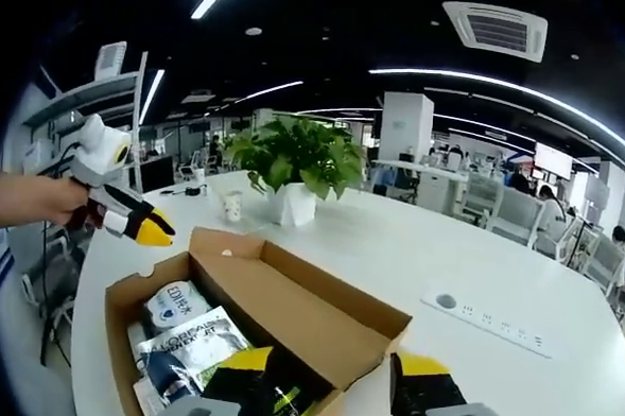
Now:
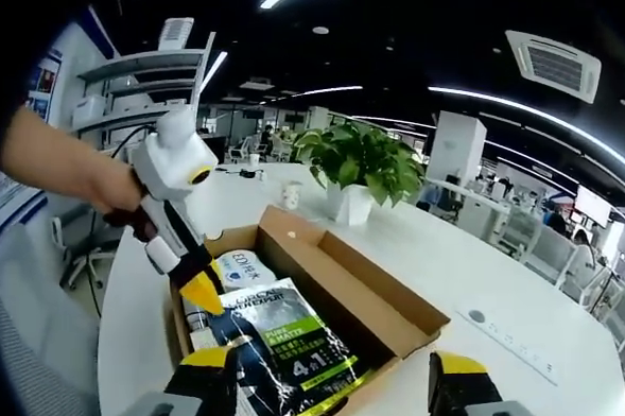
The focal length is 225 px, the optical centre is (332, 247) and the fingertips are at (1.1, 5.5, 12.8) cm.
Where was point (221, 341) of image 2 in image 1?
[160, 388]
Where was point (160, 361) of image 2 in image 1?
[117, 413]
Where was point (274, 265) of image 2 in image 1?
[208, 293]
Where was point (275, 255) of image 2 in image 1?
[207, 282]
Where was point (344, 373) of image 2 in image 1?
[284, 410]
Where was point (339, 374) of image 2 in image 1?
[278, 412]
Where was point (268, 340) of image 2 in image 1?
[202, 382]
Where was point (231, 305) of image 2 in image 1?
[164, 347]
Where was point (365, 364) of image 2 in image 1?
[308, 396]
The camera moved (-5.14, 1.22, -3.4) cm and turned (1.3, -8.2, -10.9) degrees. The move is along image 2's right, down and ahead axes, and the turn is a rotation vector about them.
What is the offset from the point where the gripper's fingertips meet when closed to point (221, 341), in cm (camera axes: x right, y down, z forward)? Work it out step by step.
Same point in image 1: (160, 388)
Lens distortion: too large to triangulate
Depth: about 17.4 cm
Right of the camera: about -10.2 cm
Down from the camera: about 8.5 cm
From the fingertips = (right, down, depth) - fingertips = (-10.2, 8.5, 17.4) - (1.1, 5.5, 12.8) = (-11.3, 3.0, 4.6) cm
Between the fingers? no
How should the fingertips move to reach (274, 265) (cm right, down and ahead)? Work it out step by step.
Same point in image 1: (208, 293)
Lens distortion: too large to triangulate
Depth: about 31.4 cm
Right of the camera: about -8.4 cm
Down from the camera: about 2.6 cm
From the fingertips = (right, down, depth) - fingertips = (-8.4, 2.6, 31.4) - (1.1, 5.5, 12.8) = (-9.5, -2.9, 18.6) cm
Between the fingers? no
